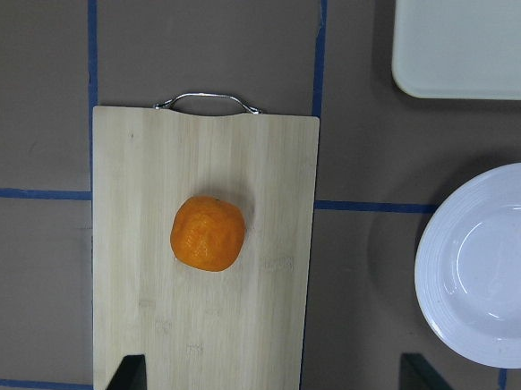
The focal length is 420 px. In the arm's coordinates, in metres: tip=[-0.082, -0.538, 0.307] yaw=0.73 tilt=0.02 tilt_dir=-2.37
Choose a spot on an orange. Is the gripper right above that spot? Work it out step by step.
Orange: at (208, 233)
Where the gripper would land: (256, 237)
Error right in the picture: about -0.047 m
Error up in the picture: about 0.015 m
Picture right, in the arm's axes = (cos(yaw), sin(yaw)) = (cos(0.73), sin(0.73)) = (0.745, 0.667)
Picture up, in the arm's axes = (-sin(yaw), cos(yaw)) = (-0.667, 0.745)
Move = error right * picture right + error up * picture up = -0.047 * (0.745, 0.667) + 0.015 * (-0.667, 0.745) = (-0.045, -0.020) m
Target = tip + move = (-0.082, -0.538) + (-0.045, -0.020) = (-0.127, -0.558) m
Length of the move = sqrt((-0.045)^2 + (-0.020)^2) = 0.049 m
Lined up (within 0.02 m)? 0.049 >= 0.02, so no
